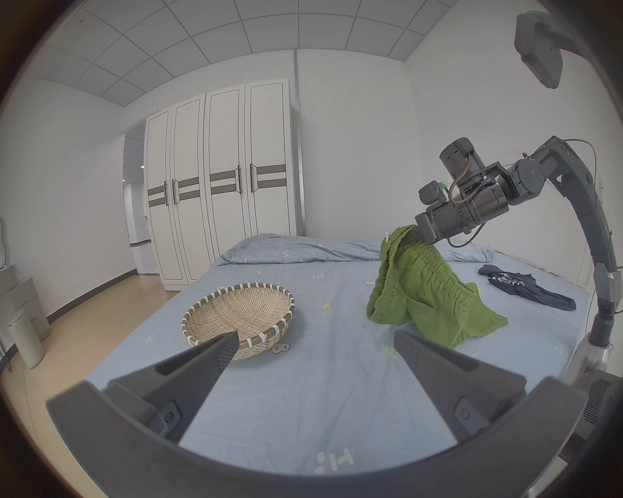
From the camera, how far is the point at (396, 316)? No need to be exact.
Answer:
0.30 m
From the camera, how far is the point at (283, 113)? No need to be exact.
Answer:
1.17 m
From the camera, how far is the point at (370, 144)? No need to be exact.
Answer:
1.72 m
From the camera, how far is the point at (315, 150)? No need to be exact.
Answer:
1.73 m
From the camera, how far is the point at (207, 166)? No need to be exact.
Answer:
1.24 m
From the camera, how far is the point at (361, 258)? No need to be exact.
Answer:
0.91 m
